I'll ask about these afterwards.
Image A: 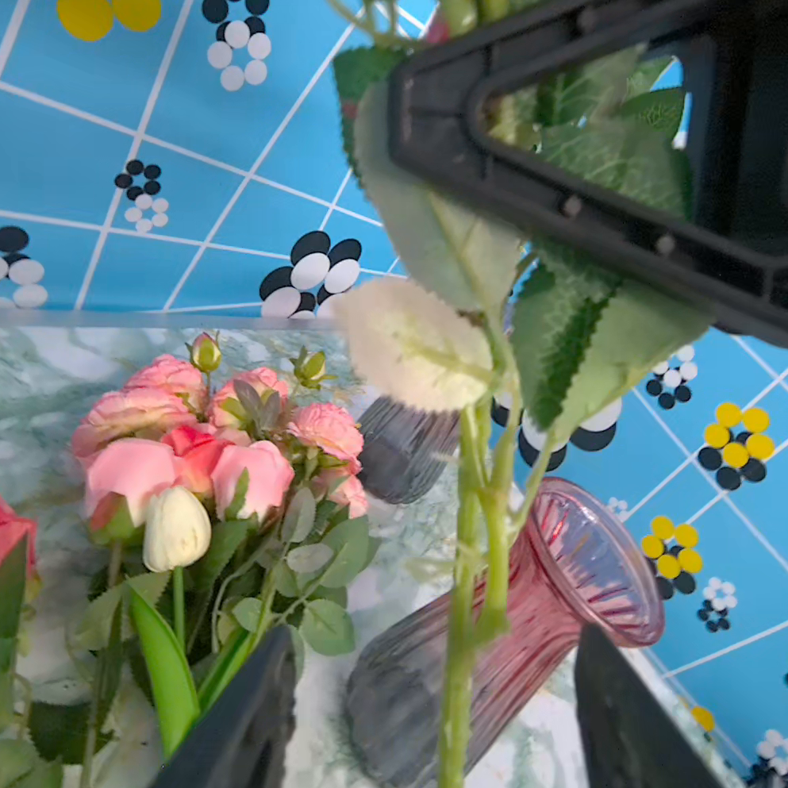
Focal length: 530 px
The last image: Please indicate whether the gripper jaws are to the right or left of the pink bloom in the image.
Right.
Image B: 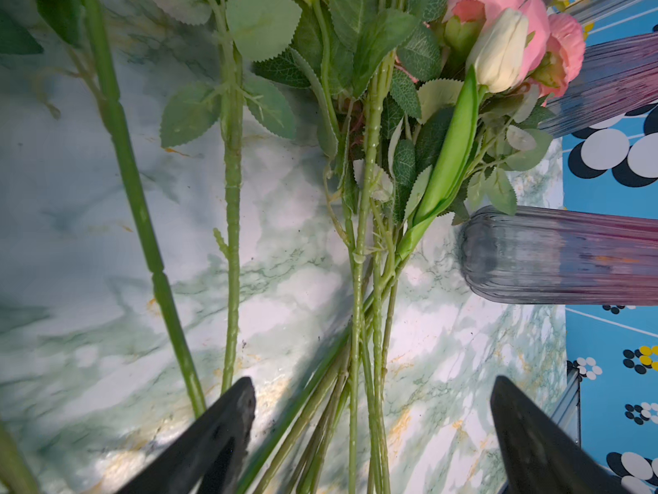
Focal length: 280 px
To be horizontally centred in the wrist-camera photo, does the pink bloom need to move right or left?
Left.
